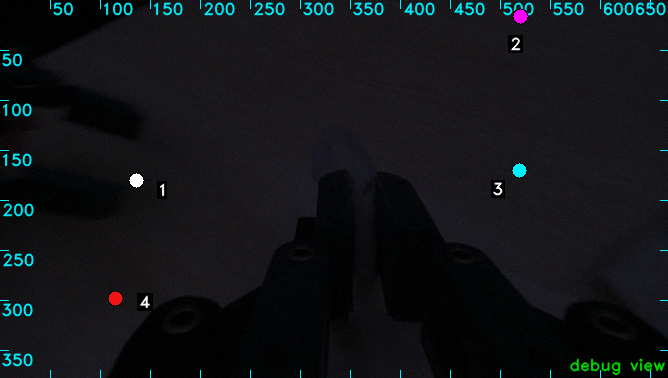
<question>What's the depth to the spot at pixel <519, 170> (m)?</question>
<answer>0.205 m</answer>
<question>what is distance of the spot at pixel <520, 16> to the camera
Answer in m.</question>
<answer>0.303 m</answer>
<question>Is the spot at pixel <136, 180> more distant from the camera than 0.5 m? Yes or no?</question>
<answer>No</answer>
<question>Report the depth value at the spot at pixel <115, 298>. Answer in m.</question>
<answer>0.178 m</answer>
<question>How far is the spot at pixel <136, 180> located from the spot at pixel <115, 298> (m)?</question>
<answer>0.080 m</answer>
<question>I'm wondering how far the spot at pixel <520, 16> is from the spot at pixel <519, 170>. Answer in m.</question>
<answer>0.182 m</answer>
